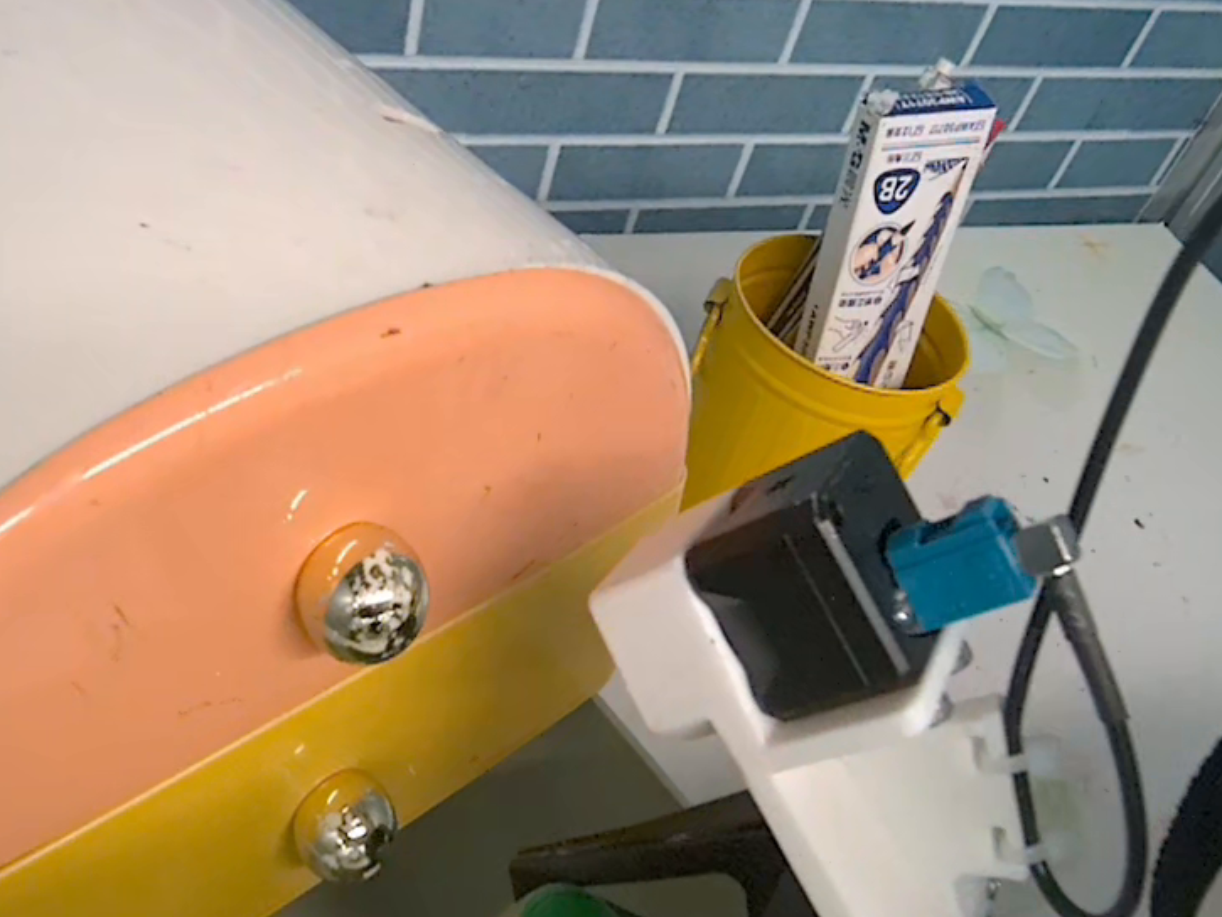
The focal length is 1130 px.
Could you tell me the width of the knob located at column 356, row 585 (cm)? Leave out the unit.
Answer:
2.3
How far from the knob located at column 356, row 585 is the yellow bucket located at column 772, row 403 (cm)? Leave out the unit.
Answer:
29.7
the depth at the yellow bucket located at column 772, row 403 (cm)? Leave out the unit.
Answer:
45.1
